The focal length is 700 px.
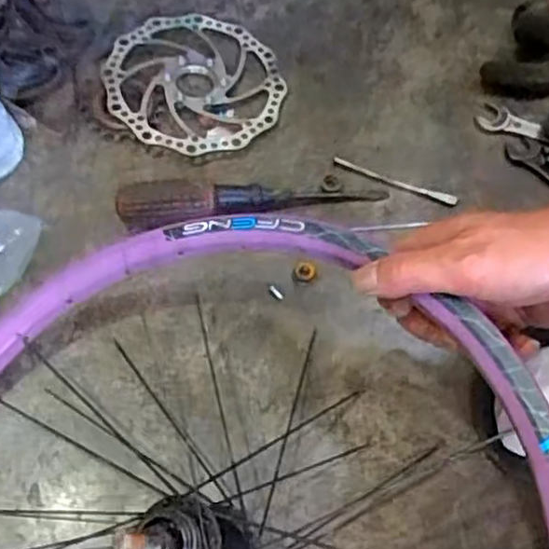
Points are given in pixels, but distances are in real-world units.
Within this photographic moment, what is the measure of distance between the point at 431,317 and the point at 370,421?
137 mm

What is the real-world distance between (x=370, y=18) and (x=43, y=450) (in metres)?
0.470

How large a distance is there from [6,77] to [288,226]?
30.1 cm

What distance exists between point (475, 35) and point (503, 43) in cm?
2.7

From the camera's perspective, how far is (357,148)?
0.594 metres

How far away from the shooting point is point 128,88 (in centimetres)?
59.9

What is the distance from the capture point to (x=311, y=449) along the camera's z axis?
0.484 m

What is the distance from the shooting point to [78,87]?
61.1 cm

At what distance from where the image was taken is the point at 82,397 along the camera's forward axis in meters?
0.494

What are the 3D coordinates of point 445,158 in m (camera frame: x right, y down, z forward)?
(0.143, -0.097, 0.589)

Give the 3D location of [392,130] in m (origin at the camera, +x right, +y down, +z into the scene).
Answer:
(0.102, -0.124, 0.605)

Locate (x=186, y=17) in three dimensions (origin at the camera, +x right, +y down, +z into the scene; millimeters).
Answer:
(-80, -234, 642)

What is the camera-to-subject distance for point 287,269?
0.535m

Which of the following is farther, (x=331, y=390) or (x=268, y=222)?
(x=331, y=390)

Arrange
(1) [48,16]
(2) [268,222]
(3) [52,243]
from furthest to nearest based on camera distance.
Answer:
(1) [48,16], (3) [52,243], (2) [268,222]

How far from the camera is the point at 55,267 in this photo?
0.545m

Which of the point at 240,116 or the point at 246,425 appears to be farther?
the point at 240,116

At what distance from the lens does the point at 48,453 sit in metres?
0.475

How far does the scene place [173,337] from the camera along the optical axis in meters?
0.517

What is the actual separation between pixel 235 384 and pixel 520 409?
0.223 metres

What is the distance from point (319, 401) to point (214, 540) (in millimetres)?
166

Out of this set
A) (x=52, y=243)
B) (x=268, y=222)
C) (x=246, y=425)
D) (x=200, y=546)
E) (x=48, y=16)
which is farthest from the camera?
(x=48, y=16)

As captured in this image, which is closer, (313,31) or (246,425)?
(246,425)
